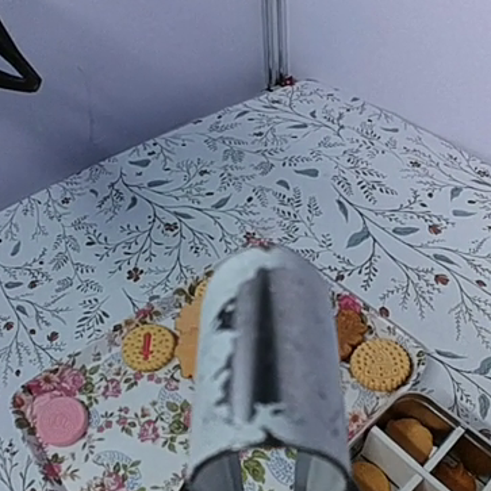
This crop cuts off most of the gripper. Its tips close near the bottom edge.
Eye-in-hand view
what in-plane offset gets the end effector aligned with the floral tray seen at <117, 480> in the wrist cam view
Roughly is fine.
left by 11cm; down by 19cm

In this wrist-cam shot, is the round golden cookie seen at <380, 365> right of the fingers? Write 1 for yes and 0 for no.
1

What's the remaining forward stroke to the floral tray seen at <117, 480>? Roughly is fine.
14cm

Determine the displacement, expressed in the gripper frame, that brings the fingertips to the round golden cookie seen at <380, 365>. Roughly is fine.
right by 9cm; down by 14cm; forward by 22cm

